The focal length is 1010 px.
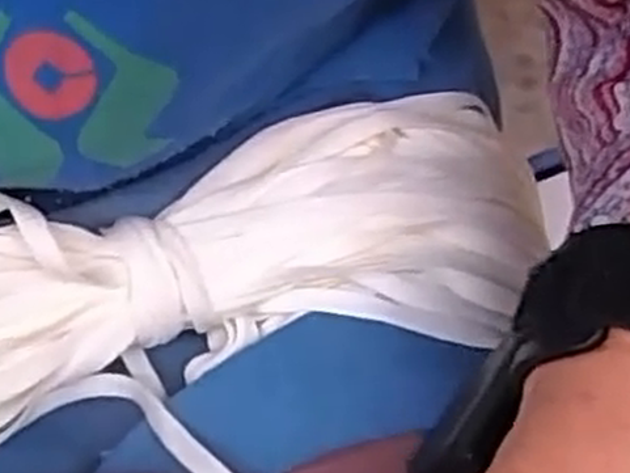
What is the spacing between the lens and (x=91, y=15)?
24.5cm

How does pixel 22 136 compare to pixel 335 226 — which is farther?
pixel 335 226

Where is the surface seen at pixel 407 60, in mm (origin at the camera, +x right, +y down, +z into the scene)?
(33, -63, 368)

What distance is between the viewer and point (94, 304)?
12.06 inches

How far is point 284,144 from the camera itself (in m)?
0.336

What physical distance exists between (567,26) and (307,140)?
0.089 meters

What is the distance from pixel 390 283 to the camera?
31.9cm

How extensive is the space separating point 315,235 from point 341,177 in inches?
0.99

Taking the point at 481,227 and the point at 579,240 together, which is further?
the point at 481,227

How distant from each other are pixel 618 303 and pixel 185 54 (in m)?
0.122

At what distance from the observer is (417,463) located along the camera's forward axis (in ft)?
0.913

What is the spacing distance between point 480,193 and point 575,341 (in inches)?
5.34

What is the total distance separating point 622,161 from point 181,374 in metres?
0.160

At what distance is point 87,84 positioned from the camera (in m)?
0.258

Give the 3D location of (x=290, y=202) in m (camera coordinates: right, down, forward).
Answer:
(-0.008, -0.011, 0.325)

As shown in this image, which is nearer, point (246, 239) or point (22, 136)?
point (22, 136)

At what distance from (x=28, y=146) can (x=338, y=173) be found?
0.355 feet

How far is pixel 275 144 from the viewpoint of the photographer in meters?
0.336

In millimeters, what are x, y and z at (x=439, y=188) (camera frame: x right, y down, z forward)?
(41, -16, 345)

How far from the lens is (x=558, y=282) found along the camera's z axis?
23.3cm

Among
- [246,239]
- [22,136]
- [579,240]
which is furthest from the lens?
[246,239]

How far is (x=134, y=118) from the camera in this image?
0.274 metres

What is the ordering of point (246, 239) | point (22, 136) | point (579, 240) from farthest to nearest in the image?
point (246, 239) → point (22, 136) → point (579, 240)
